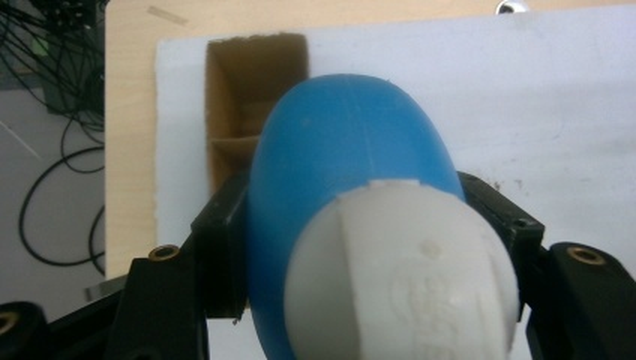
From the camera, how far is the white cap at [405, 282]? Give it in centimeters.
5.2 cm
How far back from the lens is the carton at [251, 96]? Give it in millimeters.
445 mm
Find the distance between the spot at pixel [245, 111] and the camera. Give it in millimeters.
464 mm
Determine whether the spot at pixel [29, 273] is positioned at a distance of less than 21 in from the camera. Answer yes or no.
No
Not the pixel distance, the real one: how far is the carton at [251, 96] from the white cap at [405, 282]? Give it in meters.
0.428 m
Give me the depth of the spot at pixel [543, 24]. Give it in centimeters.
49.5 cm
